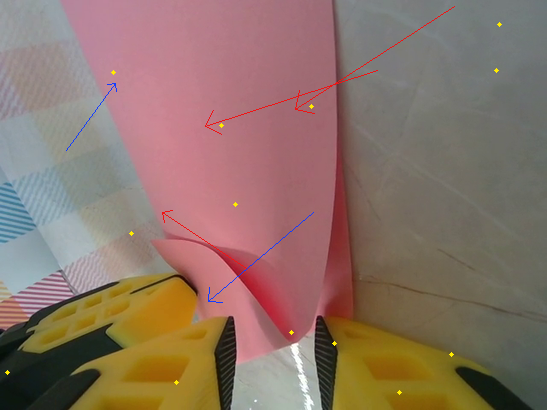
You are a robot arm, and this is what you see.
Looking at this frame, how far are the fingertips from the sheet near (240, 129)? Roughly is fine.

Approximately 0.06 m

